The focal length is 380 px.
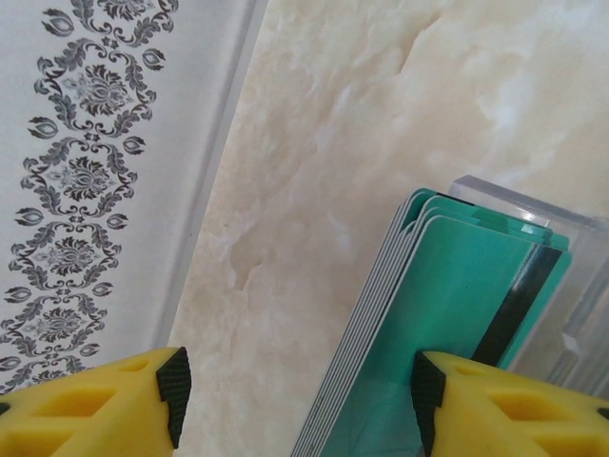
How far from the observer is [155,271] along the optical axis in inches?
12.50

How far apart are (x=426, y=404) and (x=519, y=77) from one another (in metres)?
0.12

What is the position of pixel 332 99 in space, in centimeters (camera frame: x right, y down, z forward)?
(1.8, -6.9, 19.6)

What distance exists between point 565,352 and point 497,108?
9.0 centimetres

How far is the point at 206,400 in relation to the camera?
0.878ft

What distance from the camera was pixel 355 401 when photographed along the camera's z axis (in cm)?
9.0

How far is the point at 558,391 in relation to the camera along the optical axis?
6.9cm

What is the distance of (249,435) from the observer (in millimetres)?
234

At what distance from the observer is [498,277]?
0.281ft

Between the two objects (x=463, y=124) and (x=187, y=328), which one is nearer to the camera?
(x=463, y=124)

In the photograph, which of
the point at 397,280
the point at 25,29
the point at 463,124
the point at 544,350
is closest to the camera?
the point at 397,280

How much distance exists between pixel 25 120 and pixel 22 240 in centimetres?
7.9

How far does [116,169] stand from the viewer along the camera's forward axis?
0.864ft

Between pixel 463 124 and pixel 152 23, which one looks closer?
pixel 463 124

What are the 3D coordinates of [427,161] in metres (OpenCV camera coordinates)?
(0.055, -0.030, 0.160)

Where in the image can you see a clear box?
(571,286)

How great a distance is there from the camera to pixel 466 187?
148 millimetres

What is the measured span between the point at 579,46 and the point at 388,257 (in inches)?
4.21
